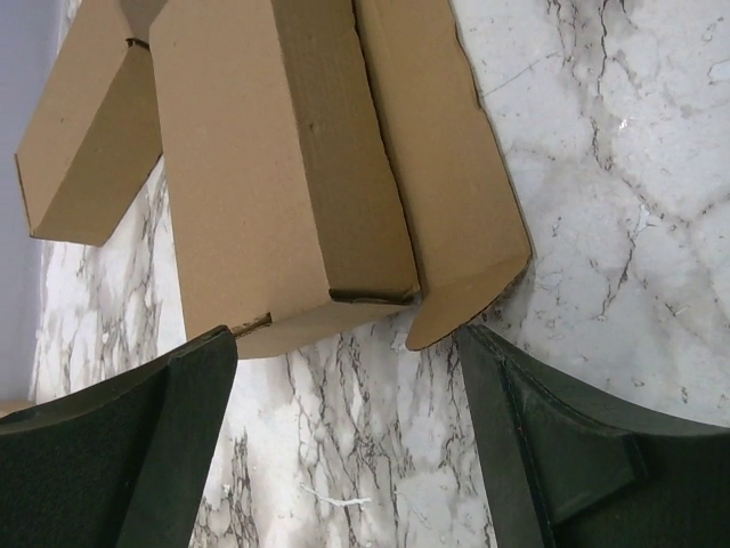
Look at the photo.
left/right shift for the cardboard seen at (x=292, y=244): 19 mm to the left
sideways alignment to the box seen at (x=89, y=148): 178 mm to the left
gripper advance to level with the box seen at (x=89, y=148): 177 mm
